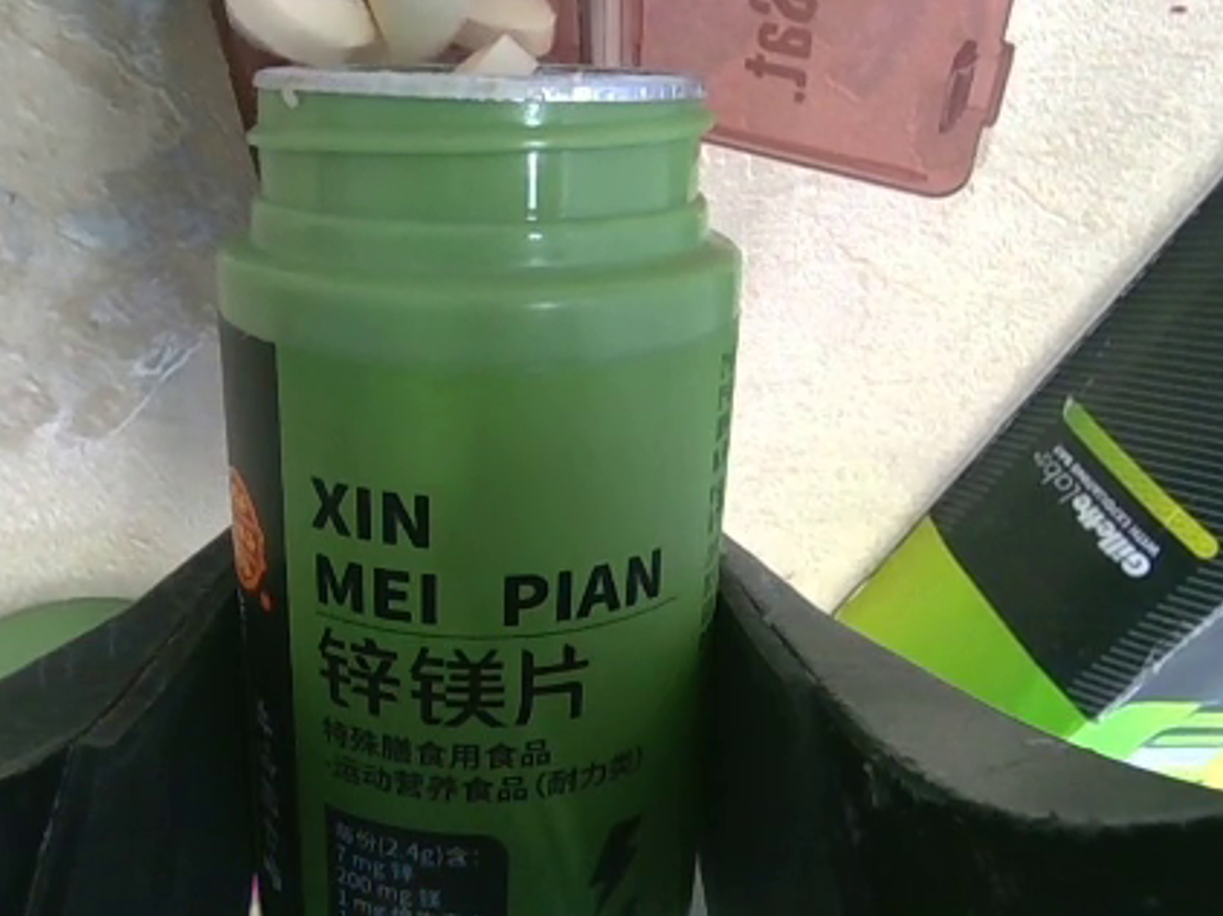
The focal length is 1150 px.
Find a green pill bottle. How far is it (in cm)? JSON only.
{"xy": [482, 279], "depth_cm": 8.7}
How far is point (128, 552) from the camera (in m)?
0.183
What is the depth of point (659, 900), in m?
0.112
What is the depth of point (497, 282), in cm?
8.7
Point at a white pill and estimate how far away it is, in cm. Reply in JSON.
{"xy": [288, 4], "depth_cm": 10.7}
